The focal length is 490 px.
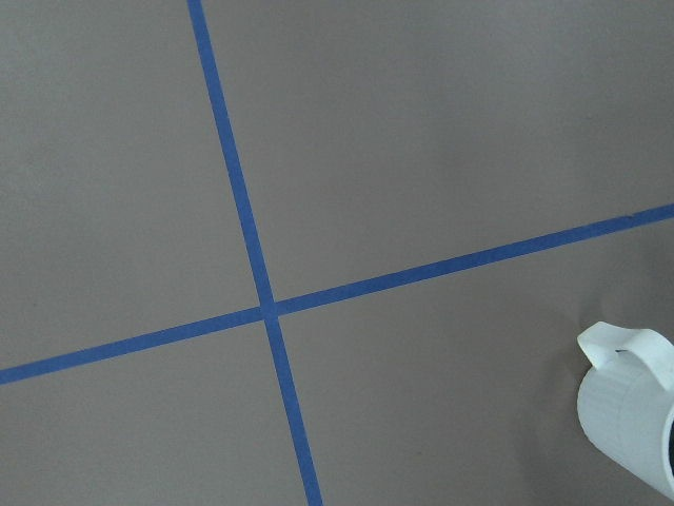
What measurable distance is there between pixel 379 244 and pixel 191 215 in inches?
5.29

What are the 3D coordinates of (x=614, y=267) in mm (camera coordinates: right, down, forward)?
(196, 8, 347)

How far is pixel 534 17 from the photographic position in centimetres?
35.5

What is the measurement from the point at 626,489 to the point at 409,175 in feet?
0.874

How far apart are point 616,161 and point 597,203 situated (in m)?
0.034

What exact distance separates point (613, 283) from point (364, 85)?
0.225 m

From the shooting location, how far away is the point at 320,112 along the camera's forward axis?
1.147 ft

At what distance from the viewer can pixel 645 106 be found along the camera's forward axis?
0.353 m

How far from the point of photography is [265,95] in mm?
350

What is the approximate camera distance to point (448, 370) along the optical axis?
342 mm

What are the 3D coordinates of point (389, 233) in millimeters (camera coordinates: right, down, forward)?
(37, -16, 346)

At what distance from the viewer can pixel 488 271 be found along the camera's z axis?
1.135 feet

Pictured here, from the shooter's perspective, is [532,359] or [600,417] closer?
[600,417]

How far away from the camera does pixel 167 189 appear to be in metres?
0.346

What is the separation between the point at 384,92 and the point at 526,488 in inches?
11.60

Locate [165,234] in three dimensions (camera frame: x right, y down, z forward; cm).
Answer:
(-12.1, -1.5, 34.4)

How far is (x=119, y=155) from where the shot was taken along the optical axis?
0.347 metres

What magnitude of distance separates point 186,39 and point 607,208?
324mm

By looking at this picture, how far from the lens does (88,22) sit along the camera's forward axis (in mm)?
351

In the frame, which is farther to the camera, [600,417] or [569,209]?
[569,209]
